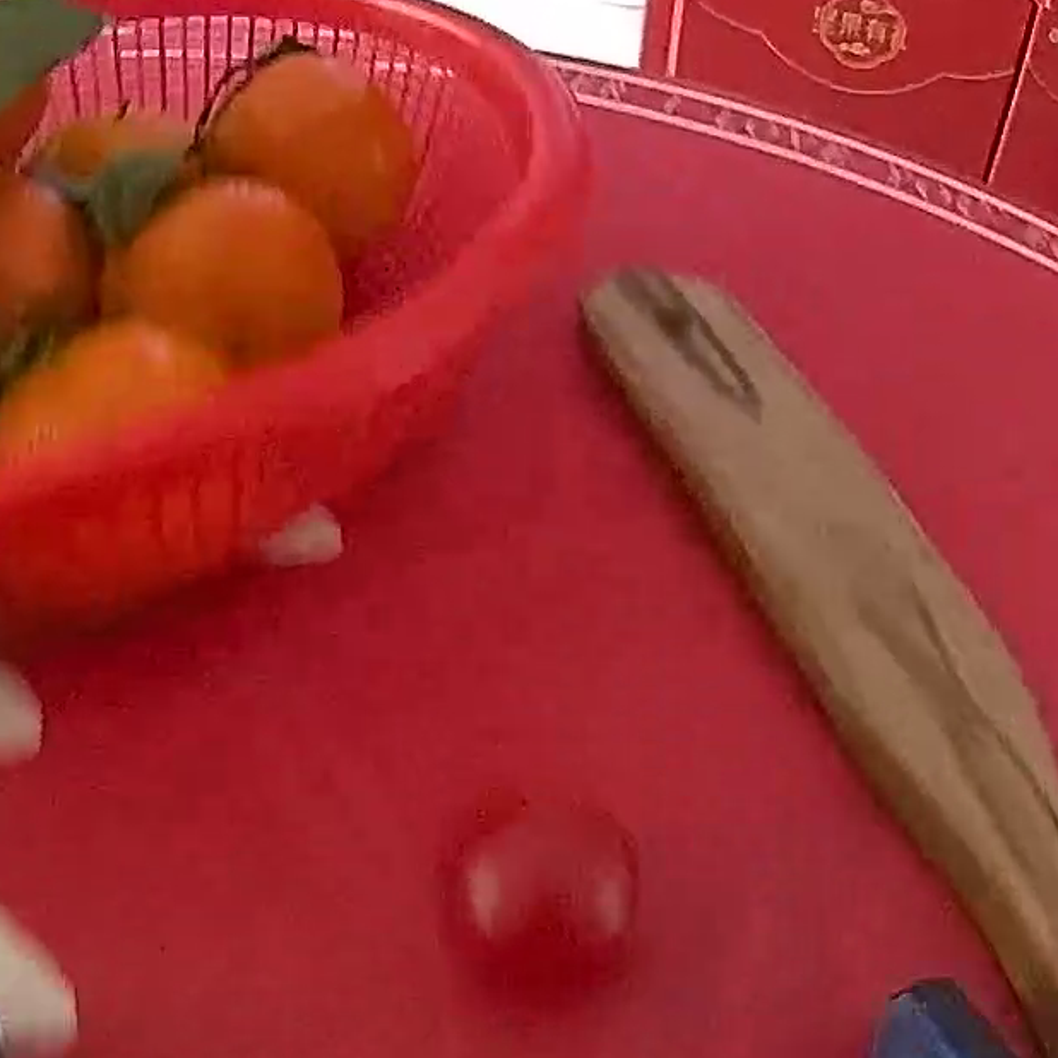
Q: Which way must the red fruit basket at 329,408 move to reach the small red tomato at 538,880, left or right?
A: Right.
Q: With respect to the small red tomato at 538,880, what is the relative position of the long wooden paddle at 928,702 along the camera's left/right, up/down and forward/back axes? Answer in m.
A: 0.055 m to the right / 0.018 m up / 0.022 m forward.
Q: From what you can see on screen, is the red fruit basket at 329,408 up or down from the small red tomato at 538,880?
A: Up.
Q: Does the small red tomato at 538,880 measure less than 0.0079 m in width?
A: No.
